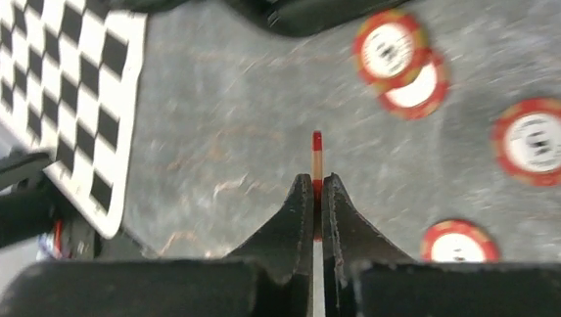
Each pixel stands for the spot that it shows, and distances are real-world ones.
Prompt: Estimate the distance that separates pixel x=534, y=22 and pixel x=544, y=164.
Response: 2.4 inches

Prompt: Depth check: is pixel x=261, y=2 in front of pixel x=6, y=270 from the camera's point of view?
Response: yes

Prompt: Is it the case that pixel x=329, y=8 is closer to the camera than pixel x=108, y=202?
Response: yes

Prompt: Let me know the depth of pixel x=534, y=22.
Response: 6.6 inches

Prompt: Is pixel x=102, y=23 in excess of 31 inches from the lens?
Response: no

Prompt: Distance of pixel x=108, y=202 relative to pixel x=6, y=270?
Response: 13.1 inches

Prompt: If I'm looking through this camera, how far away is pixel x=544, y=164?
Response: 6.9 inches

